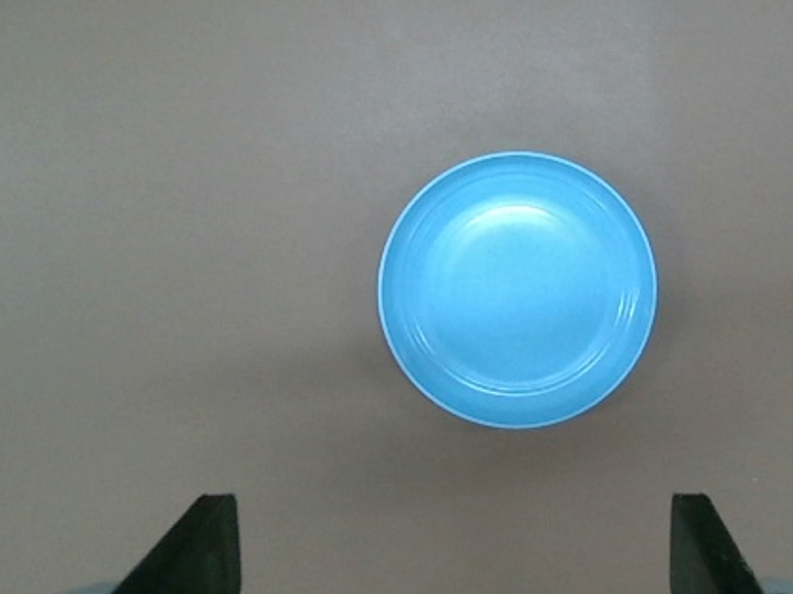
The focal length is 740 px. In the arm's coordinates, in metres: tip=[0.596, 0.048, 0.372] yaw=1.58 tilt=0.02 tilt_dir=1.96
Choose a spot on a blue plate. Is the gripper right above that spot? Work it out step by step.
Blue plate: at (517, 267)
Going straight down, the gripper lands at: (483, 276)
Gap right in the image ≈ 0.026 m
Gap up in the image ≈ 0.006 m
Image right, in the arm's axes = (cos(yaw), sin(yaw)) = (cos(1.58), sin(1.58)) = (-0.009, 1.000)
Image up, in the arm's axes = (-sin(yaw), cos(yaw)) = (-1.000, -0.009)
Move = gap right · image right + gap up · image up = 0.026 · (-0.009, 1.000) + 0.006 · (-1.000, -0.009) = (-0.006, 0.026) m
Target = tip + move = (0.596, 0.048) + (-0.006, 0.026) = (0.590, 0.074) m
Length of the move = √((-0.006)² + 0.026²) = 0.027 m
Lined up (within 0.02 m)? 0.027 ≥ 0.02, so no
